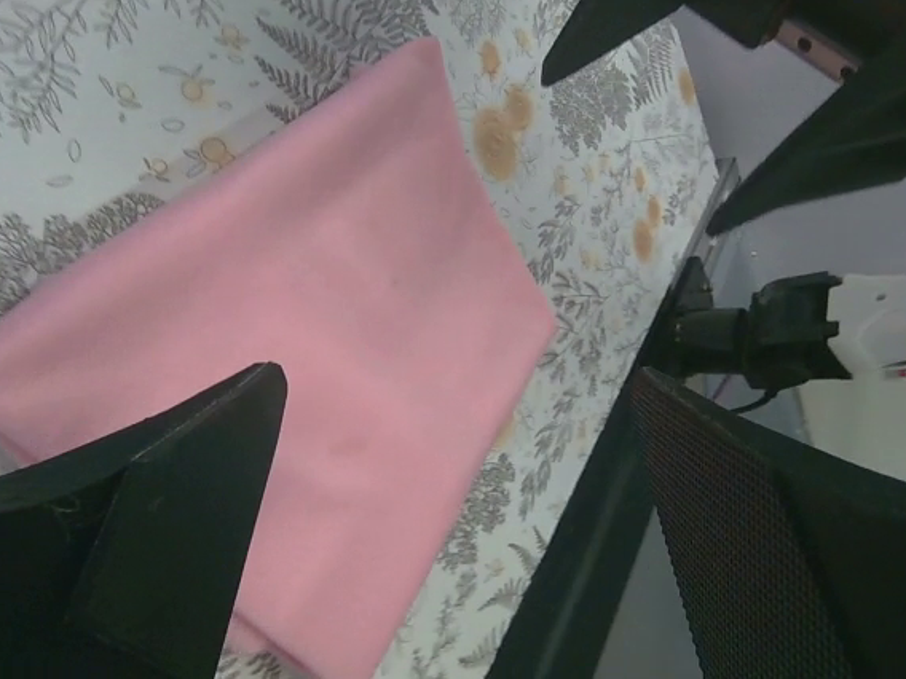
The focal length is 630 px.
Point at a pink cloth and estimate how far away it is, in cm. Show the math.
Position in the image: (348, 257)
Edge pixels: (182, 197), (427, 570)
Size in pixels = sqrt((427 - 182)^2 + (570 - 197)^2) = 446 px
Real size ≈ 19.5 cm
Depth = focal length * real size / size in pixels = 630 * 19.5 / 446 = 27.5 cm
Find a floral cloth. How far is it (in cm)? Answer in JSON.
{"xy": [139, 45], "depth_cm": 23.4}
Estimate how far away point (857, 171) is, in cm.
21.2
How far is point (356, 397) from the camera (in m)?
0.27
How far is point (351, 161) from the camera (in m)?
0.28
